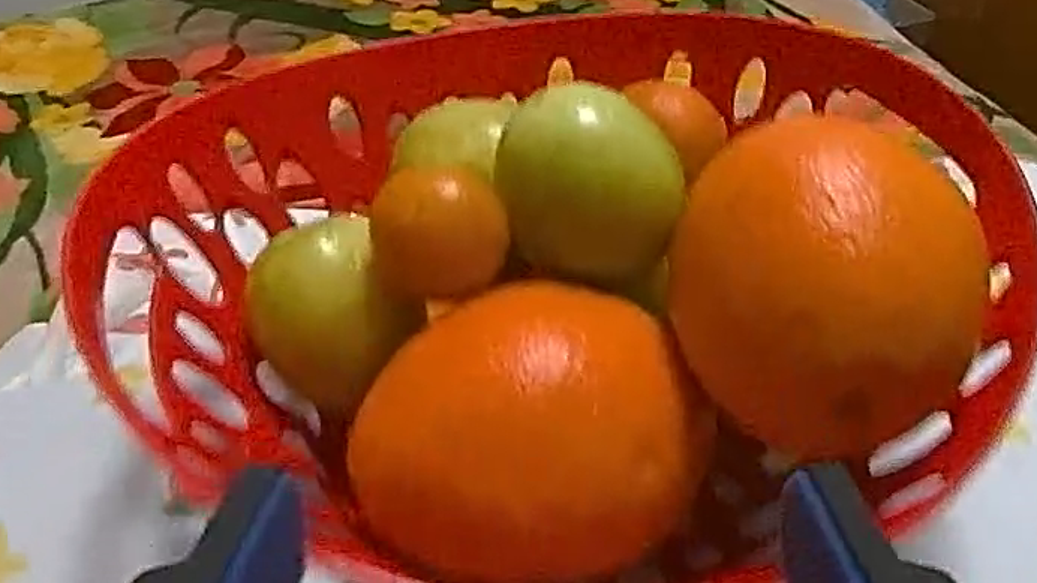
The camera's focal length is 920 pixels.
Prompt: To crop away whatever lies beyond the small orange near <535, 439>, on the side opposite the smooth orange near <826, 304>, which edge of the image would you trim, left or right?
Response: Left.

Prompt: Seen by the camera, which item is not farther right, the green fruit near <327, 324> or the small orange near <535, 439>?
Response: The green fruit.

Prompt: If only the right half of the picture were blacked out, would the green fruit near <327, 324> be mostly blacked out too?
Response: No.

Prompt: If the frame stays fixed, which way must the picture move to put the red basket near <301, 135> in the centre, right or left?
Response: Right.

Prompt: If the image is revealed gradually from the bottom up, which of the small orange near <535, 439> or the green fruit near <327, 324> appears first?
Response: The small orange.

